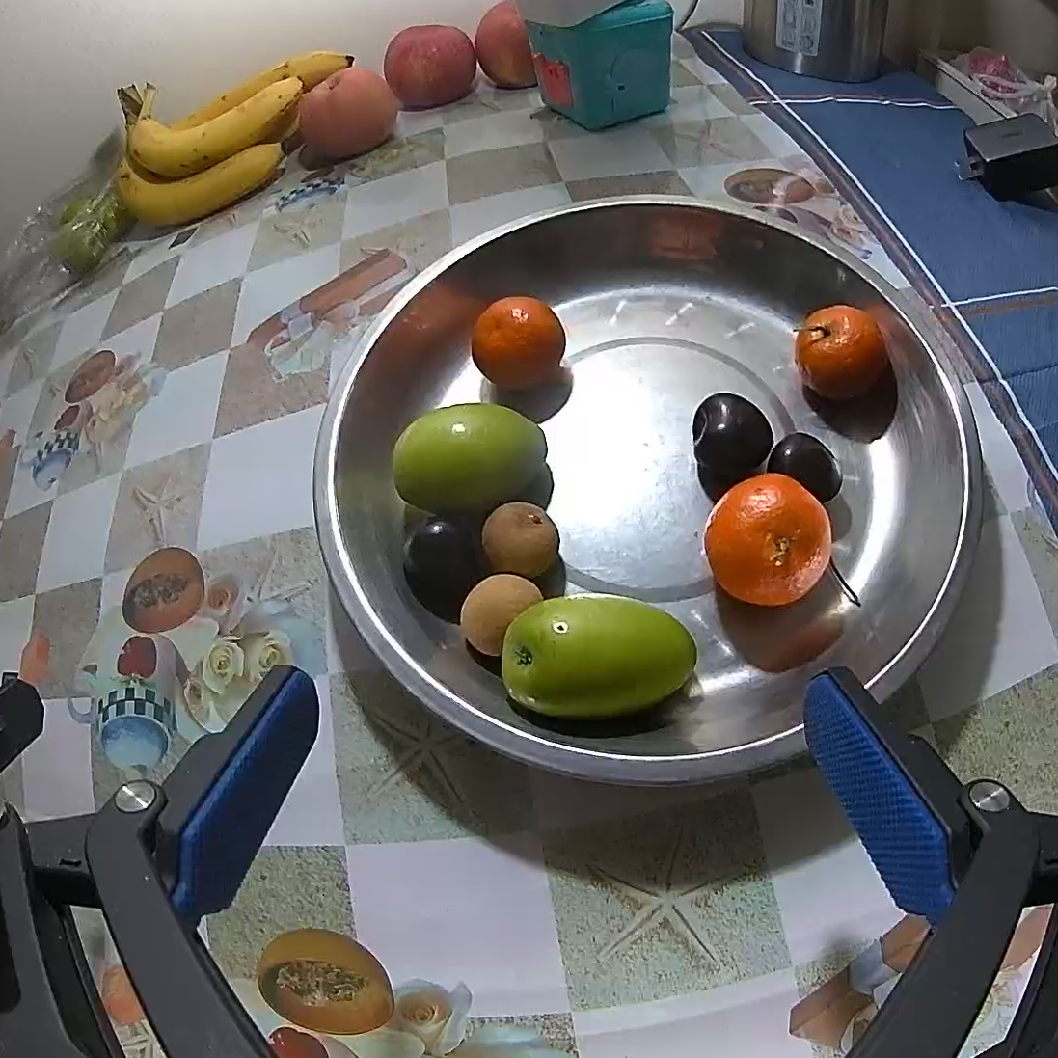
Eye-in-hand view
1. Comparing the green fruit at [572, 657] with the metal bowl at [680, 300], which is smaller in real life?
green fruit
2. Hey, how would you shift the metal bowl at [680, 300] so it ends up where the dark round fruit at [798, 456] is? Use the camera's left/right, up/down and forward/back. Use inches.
right 1.0, down 2.9, back 2.4
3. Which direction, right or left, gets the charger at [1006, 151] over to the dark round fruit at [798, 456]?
left
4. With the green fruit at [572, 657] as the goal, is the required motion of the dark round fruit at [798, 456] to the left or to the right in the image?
left
